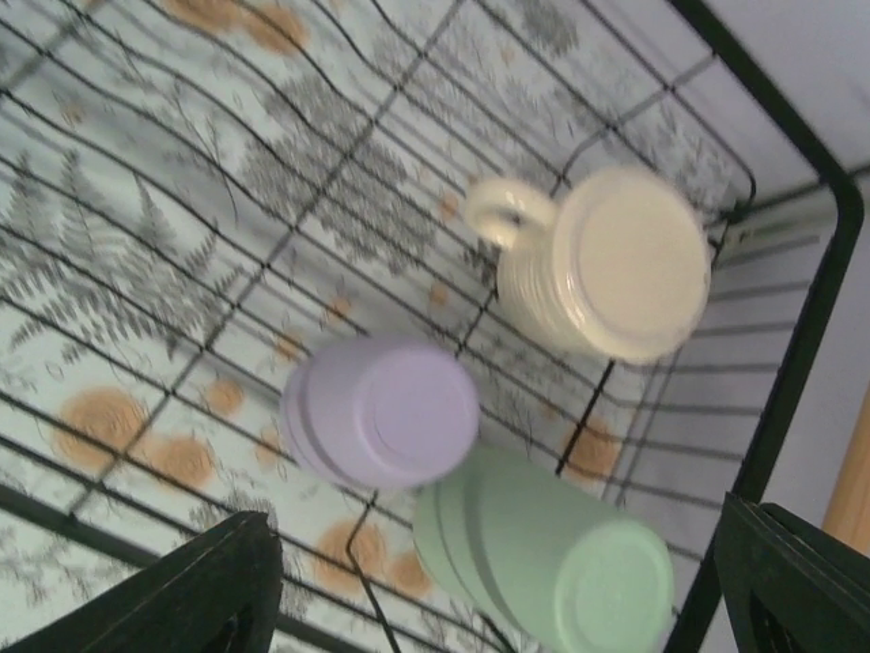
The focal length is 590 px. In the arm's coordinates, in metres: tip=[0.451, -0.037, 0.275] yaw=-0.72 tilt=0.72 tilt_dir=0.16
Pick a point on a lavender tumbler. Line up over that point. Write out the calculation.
Lavender tumbler: pixel (381, 412)
Where the gripper would land: (329, 450)
Gap right in the image ≈ 0.014 m
Gap up in the image ≈ 0.015 m
Image right, in the arm's axes = (cos(yaw), sin(yaw)) = (cos(-0.72), sin(-0.72)) = (0.752, -0.659)
Image up, in the arm's axes = (-sin(yaw), cos(yaw)) = (0.659, 0.752)
Move = gap right × image right + gap up × image up = 0.014 × (0.752, -0.659) + 0.015 × (0.659, 0.752) = (0.020, 0.002) m
Goal = tip + move = (0.451, -0.037) + (0.020, 0.002) = (0.471, -0.035) m
Length of the move = √(0.020² + 0.002²) = 0.02010 m
Lined up before moving (within 0.02 m)? 0.02010 ≥ 0.02, so no
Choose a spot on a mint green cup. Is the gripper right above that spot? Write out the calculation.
Mint green cup: pixel (548, 558)
Where the gripper would land: (329, 450)
Gap right in the image ≈ 0.080 m
Gap up in the image ≈ -0.044 m
Image right, in the arm's axes = (cos(yaw), sin(yaw)) = (cos(-0.72), sin(-0.72)) = (0.752, -0.659)
Image up, in the arm's axes = (-sin(yaw), cos(yaw)) = (0.659, 0.752)
Move = gap right × image right + gap up × image up = 0.080 × (0.752, -0.659) + (-0.044) × (0.659, 0.752) = (0.031, -0.086) m
Goal = tip + move = (0.451, -0.037) + (0.031, -0.086) = (0.482, -0.123) m
Length of the move = √(0.031² + (-0.086)²) = 0.091 m
Lined up (within 0.02 m)? 0.091 ≥ 0.02, so no
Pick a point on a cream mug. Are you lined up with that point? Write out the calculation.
Cream mug: pixel (608, 265)
Where the gripper would land: (329, 450)
Gap right in the image ≈ 0.137 m
Gap up in the image ≈ 0.085 m
Image right, in the arm's axes = (cos(yaw), sin(yaw)) = (cos(-0.72), sin(-0.72)) = (0.752, -0.659)
Image up, in the arm's axes = (-sin(yaw), cos(yaw)) = (0.659, 0.752)
Move = gap right × image right + gap up × image up = 0.137 × (0.752, -0.659) + 0.085 × (0.659, 0.752) = (0.159, -0.026) m
Goal = tip + move = (0.451, -0.037) + (0.159, -0.026) = (0.610, -0.063) m
Length of the move = √(0.159² + (-0.026)²) = 0.161 m
Lined up (within 0.02 m)? 0.161 ≥ 0.02, so no
